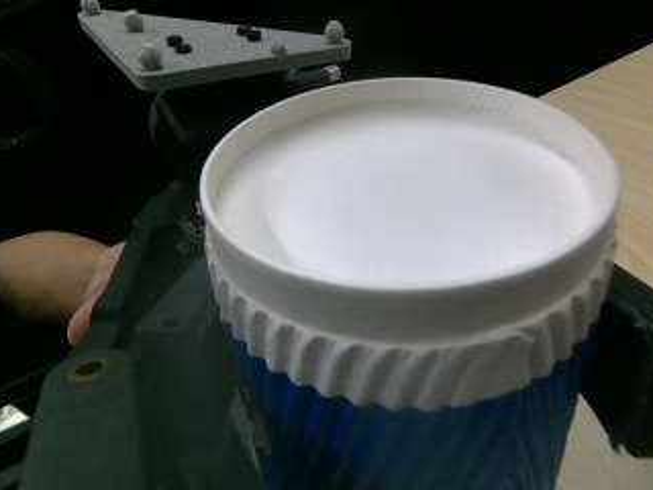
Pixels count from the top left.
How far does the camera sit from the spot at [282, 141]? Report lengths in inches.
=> 3.1 in
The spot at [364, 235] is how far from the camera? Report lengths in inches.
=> 2.4 in
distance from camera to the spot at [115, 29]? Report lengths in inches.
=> 5.6 in
